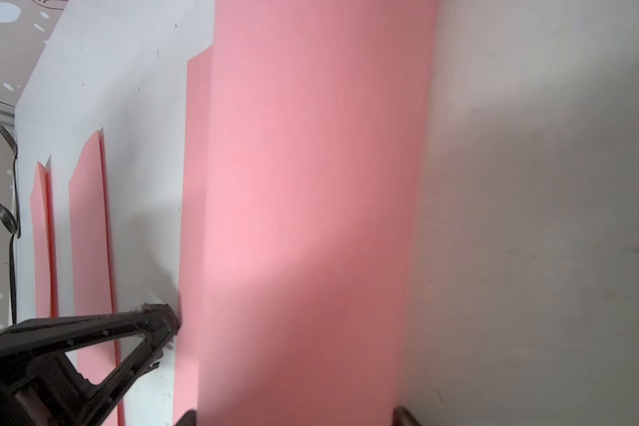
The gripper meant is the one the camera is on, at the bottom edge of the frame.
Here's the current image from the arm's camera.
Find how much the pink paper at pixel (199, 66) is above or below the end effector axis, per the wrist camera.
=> 4in up.
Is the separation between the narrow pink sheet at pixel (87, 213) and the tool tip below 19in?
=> Yep.
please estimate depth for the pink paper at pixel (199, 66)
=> 7in.
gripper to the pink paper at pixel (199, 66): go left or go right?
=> Left.
